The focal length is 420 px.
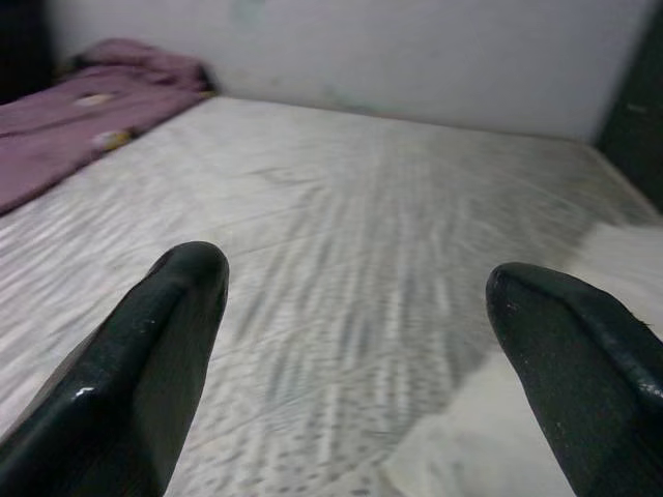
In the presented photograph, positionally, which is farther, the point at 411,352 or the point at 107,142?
the point at 107,142

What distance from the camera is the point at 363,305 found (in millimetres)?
636

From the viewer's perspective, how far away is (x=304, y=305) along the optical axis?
0.625m

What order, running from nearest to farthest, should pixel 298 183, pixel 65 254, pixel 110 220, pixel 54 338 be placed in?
pixel 54 338 → pixel 65 254 → pixel 110 220 → pixel 298 183

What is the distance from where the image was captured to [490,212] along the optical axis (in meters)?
0.909

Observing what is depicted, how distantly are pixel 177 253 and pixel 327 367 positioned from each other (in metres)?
0.471

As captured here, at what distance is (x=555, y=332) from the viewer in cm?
7.6

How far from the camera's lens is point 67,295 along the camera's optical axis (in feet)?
2.001

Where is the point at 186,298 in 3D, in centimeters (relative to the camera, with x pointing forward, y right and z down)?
(7.5, -2.6, 0.9)

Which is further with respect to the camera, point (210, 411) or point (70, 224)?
point (70, 224)

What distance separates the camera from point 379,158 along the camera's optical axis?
1.097m

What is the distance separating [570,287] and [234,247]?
0.686m

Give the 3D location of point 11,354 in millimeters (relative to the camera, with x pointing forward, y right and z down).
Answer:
(520, -400, 133)

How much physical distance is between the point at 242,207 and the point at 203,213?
77mm

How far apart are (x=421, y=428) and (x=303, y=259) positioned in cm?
34.1

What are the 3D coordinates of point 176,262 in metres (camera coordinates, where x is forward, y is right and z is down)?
(0.085, -0.032, 0.003)

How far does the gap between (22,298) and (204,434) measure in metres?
0.364

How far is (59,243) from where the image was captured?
2.335ft

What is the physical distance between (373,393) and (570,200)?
2.469 ft

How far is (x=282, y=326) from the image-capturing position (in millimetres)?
587

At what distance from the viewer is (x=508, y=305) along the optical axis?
94 millimetres

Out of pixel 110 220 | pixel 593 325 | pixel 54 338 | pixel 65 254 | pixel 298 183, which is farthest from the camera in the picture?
pixel 298 183
